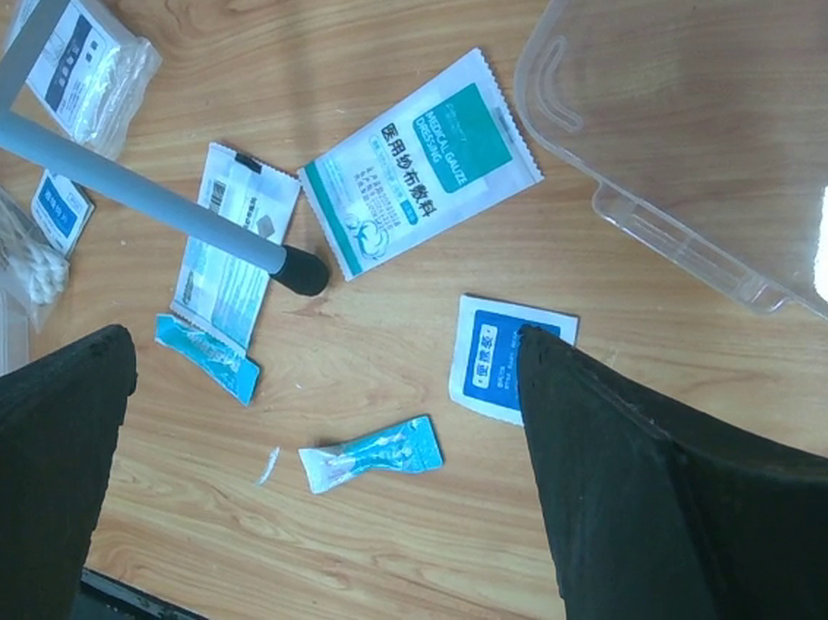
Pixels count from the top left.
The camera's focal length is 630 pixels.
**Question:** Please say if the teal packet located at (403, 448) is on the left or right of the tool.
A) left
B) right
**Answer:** B) right

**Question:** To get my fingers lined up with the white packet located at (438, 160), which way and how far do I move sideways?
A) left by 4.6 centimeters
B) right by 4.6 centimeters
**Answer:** B) right by 4.6 centimeters

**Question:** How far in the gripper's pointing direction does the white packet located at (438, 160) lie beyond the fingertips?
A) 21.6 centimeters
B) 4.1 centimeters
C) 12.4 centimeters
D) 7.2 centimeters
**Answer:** C) 12.4 centimeters

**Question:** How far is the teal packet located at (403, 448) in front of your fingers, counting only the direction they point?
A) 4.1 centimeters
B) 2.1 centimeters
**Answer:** A) 4.1 centimeters

